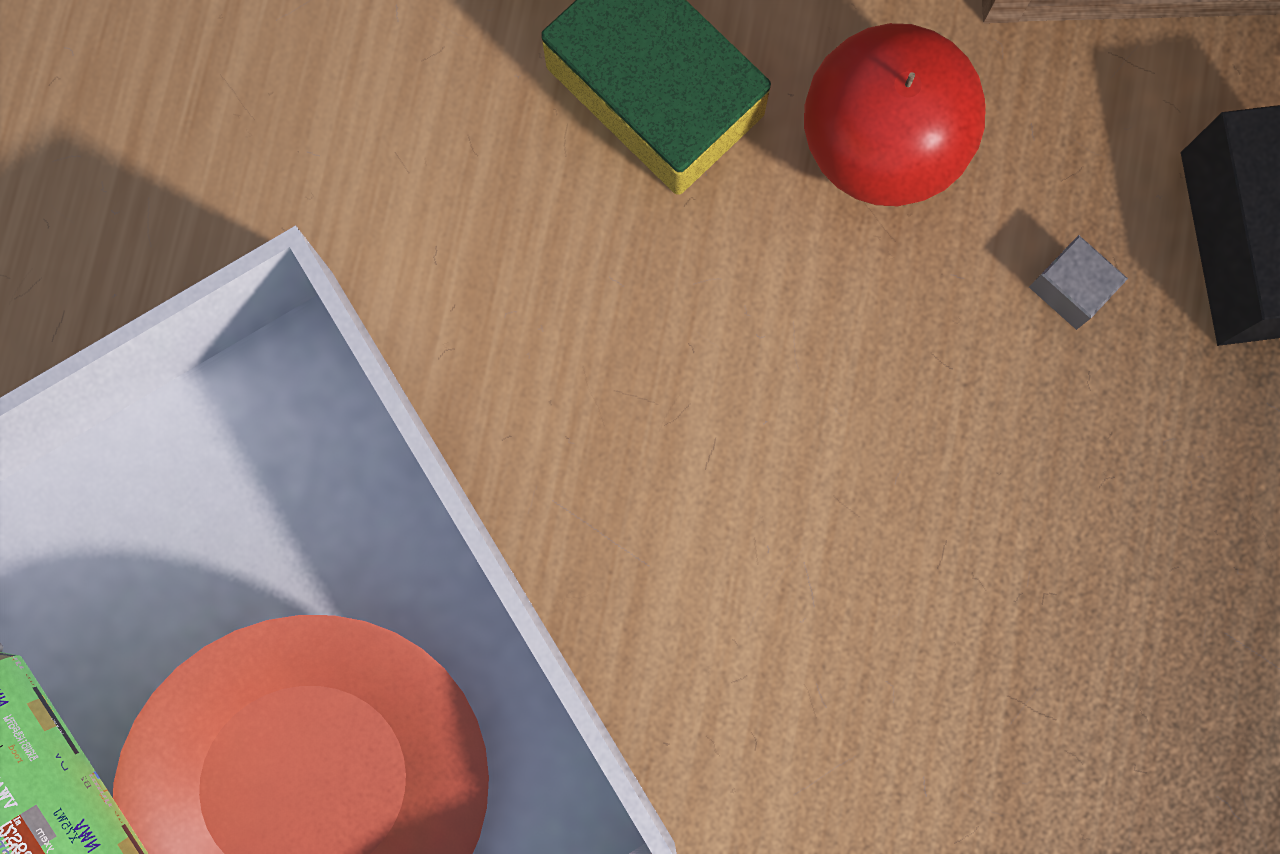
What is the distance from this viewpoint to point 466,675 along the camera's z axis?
67.4 cm

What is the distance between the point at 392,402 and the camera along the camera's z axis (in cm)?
62.0

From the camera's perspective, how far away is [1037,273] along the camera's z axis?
2.313ft

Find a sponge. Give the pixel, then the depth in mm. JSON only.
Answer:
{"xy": [657, 81], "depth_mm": 680}

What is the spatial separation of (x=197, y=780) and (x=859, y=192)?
0.376 m

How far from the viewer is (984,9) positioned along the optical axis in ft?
2.367

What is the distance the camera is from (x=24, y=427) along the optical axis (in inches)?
25.43

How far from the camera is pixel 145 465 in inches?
27.13

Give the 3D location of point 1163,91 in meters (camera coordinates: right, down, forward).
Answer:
(0.246, -0.158, 0.719)

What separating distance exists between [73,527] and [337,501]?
4.67 inches

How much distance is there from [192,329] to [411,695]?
182 mm

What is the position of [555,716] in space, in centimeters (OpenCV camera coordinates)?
(-3.7, 12.7, 67.1)

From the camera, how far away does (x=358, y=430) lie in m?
0.691

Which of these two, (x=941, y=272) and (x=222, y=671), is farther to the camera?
(x=941, y=272)

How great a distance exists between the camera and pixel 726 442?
69.3cm

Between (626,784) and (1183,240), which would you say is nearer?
(626,784)

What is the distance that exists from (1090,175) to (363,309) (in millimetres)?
343
